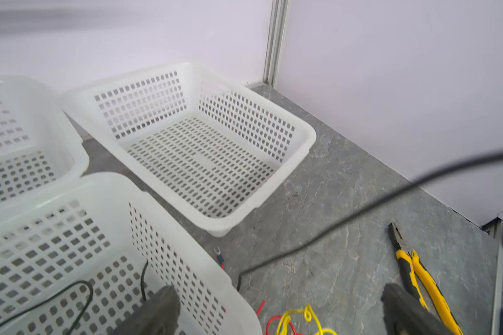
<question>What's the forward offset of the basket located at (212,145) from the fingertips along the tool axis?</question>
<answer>Around 377mm.</answer>
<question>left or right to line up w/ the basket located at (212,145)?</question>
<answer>Left.</answer>
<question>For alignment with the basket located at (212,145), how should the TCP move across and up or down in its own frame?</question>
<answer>Left 131mm, down 57mm.</answer>
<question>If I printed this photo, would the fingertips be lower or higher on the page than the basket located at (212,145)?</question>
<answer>Lower.</answer>
